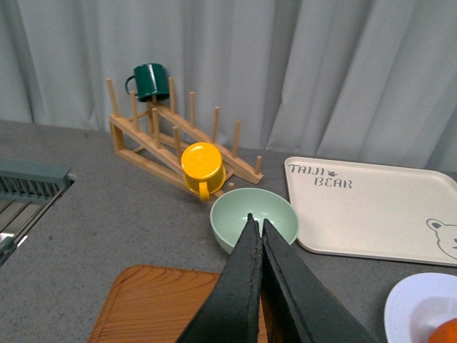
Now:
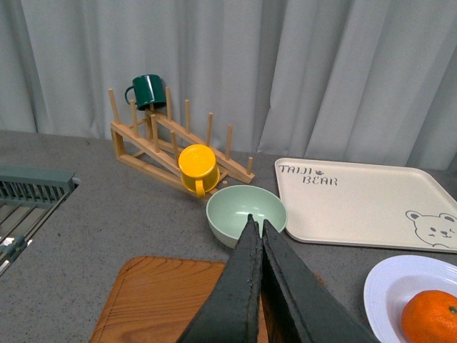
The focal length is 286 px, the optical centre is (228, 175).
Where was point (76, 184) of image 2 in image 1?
[72, 181]
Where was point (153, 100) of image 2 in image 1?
[155, 91]
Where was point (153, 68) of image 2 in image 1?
[156, 57]
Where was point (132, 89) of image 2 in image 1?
[133, 79]
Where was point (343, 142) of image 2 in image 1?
[359, 141]
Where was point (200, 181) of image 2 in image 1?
[204, 183]
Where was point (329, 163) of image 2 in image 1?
[343, 164]
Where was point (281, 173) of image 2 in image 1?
[291, 173]
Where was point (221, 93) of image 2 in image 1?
[228, 85]
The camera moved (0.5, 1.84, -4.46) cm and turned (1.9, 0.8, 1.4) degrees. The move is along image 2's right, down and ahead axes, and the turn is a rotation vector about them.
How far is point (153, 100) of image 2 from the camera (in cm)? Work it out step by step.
In image 1: (155, 91)
Lens distortion: small
Without the rotation = (155, 91) rotated by (-1.9, -0.8, -1.4) degrees = (150, 103)
Shift in x = 150 - 153 = -3 px, too small to triangulate
Depth: about 66.4 cm
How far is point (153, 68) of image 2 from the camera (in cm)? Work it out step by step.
In image 1: (156, 57)
Lens distortion: small
Without the rotation = (156, 57) rotated by (-1.9, -0.8, -1.4) degrees = (150, 69)
Shift in x = 150 - 153 = -3 px, too small to triangulate
Depth: about 67.5 cm
